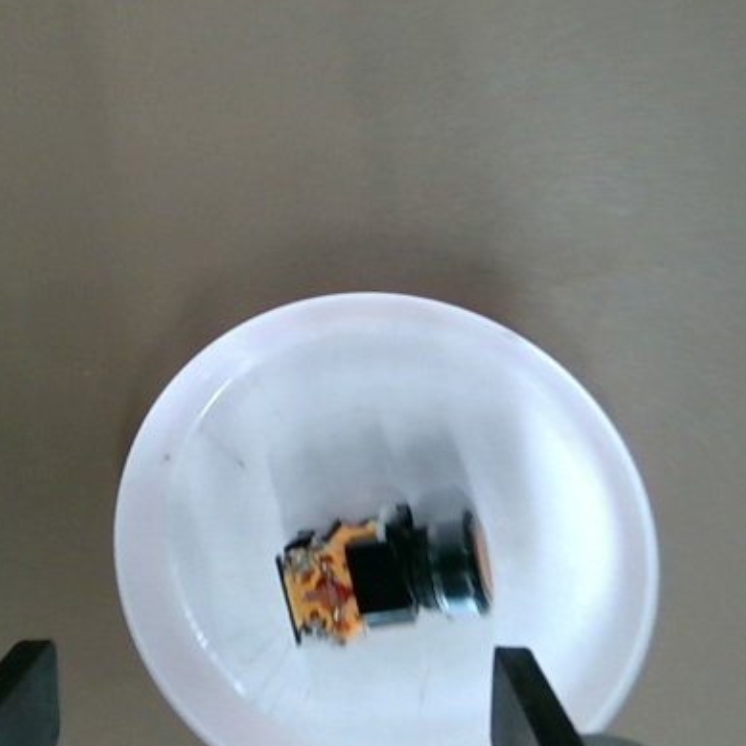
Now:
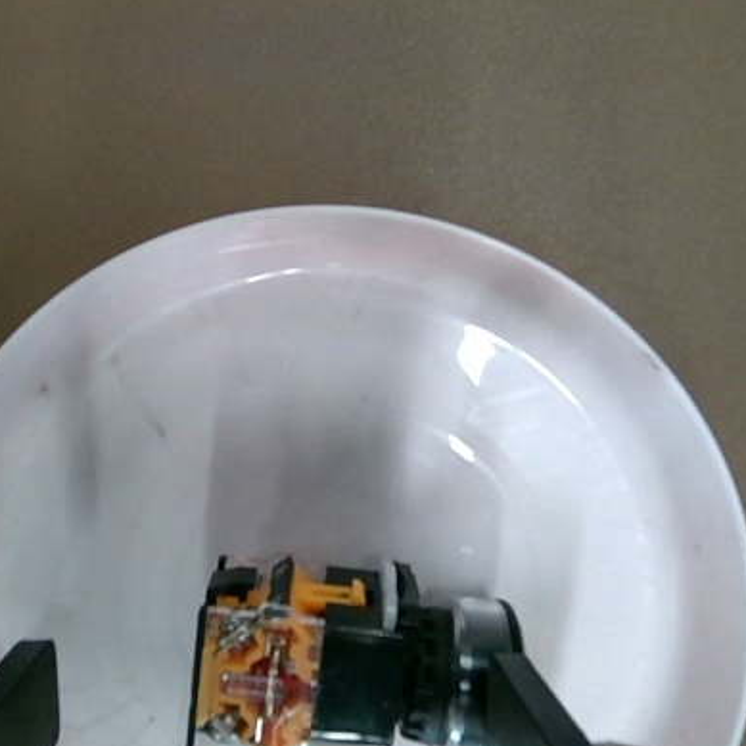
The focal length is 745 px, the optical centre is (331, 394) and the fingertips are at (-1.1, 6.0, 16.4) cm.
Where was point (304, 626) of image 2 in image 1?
[336, 552]
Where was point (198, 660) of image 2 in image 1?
[284, 587]
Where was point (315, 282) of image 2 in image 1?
[303, 346]
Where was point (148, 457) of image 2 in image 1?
[239, 481]
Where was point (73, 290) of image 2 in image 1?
[165, 395]
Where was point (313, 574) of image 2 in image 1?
[350, 522]
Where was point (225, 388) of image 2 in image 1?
[270, 425]
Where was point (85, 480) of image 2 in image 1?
[206, 505]
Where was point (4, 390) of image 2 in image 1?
[144, 464]
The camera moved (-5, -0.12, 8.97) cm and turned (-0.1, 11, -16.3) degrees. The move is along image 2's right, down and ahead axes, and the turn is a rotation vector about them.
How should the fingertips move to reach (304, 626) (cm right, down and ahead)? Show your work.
In image 1: (336, 552)
Lens distortion: small
Corrected for the turn = (336, 552) rotated by (0.1, -11, 16.3) degrees = (147, 529)
Disparity in x = 147 - 304 = -157 px
Pixels from centre = 147 - 331 = -184 px
Depth = (focal length · move right - pixels from centre · move ahead) / disparity = (745 · (-5) - (-184) · 8.97) / (-157) = (-3725 - (-1650.48)) / (-157) = -2074.52 / (-157) = 13.2 cm
Right of the camera = (x - centre x) · depth / focal length = (304 - 331) · 13.2 / 745 = -0.5 cm
Down from the camera = (y - centre y) · depth / focal length = (626 - 394) · 13.2 / 745 = 4.1 cm
From the fingertips = (right, down, depth) - fingertips = (-0.5, 4.1, 13.2) - (-1.1, 6.0, 16.4) = (0.6, -1.9, -3.2) cm
If I closed now, would that point be between the fingertips? no
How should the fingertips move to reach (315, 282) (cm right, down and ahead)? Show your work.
In image 1: (303, 346)
Lens distortion: small
Corrected for the turn = (303, 346) rotated by (0.1, -11, 16.3) degrees = (174, 317)
Disparity in x = 174 - 315 = -141 px
Pixels from centre = 174 - 331 = -157 px
Depth = (focal length · move right - pixels from centre · move ahead) / disparity = (745 · (-5) - (-157) · 8.97) / (-141) = (-3725 - (-1408.29)) / (-141) = -2316.71 / (-141) = 16.4 cm
Right of the camera = (x - centre x) · depth / focal length = (315 - 331) · 16.4 / 745 = -0.4 cm
Down from the camera = (y - centre y) · depth / focal length = (282 - 394) · 16.4 / 745 = -2.5 cm
From the fingertips = (right, down, depth) - fingertips = (-0.4, -2.5, 16.4) - (-1.1, 6.0, 16.4) = (0.7, -8.5, 0.0) cm
If I closed now, would that point be between the fingertips? no
